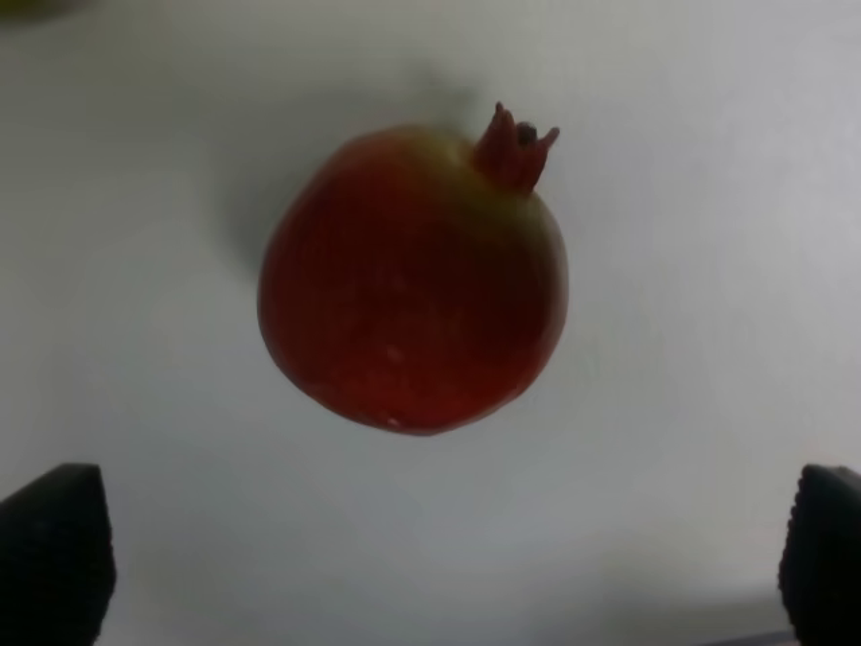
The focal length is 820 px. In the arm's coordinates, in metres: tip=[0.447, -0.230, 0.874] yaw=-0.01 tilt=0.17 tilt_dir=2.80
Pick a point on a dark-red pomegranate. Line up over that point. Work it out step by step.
Dark-red pomegranate: at (413, 302)
Going straight down, the gripper lands at: (499, 278)
Gap right in the picture ≈ -0.015 m
Gap up in the picture ≈ 0.016 m, after correcting for the viewing angle (in raw pixels, the point is below the landing spot)
Picture right, in the arm's axes = (cos(yaw), sin(yaw)) = (cos(-0.01), sin(-0.01)) = (1.000, -0.010)
Picture up, in the arm's axes = (-sin(yaw), cos(yaw)) = (0.010, 1.000)
Move = gap right * picture right + gap up * picture up = -0.015 * (1.000, -0.010) + 0.016 * (0.010, 1.000) = (-0.015, 0.016) m
New position = tip + move = (0.447, -0.230) + (-0.015, 0.016) = (0.432, -0.214) m
Length of the move = sqrt((-0.015)^2 + 0.016^2) = 0.022 m
Lined up to begin with (within 0.02 m)? 0.022 >= 0.02, so no
